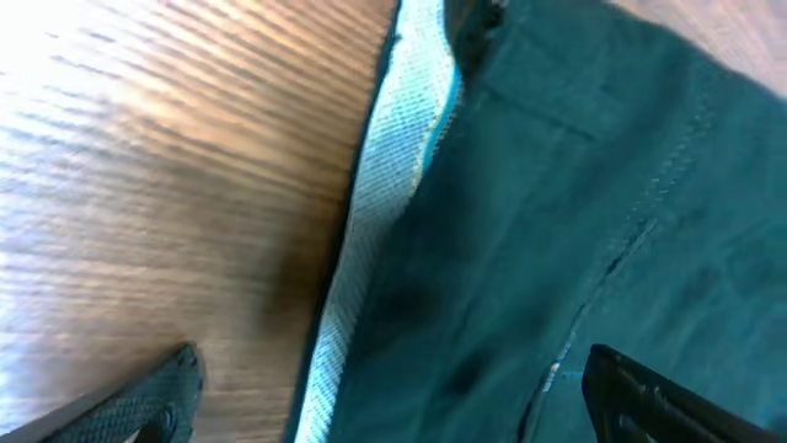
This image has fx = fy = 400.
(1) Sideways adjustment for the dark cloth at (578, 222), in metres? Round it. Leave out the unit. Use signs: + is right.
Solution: 0.07
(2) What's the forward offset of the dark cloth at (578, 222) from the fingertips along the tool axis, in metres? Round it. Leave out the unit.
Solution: 0.07
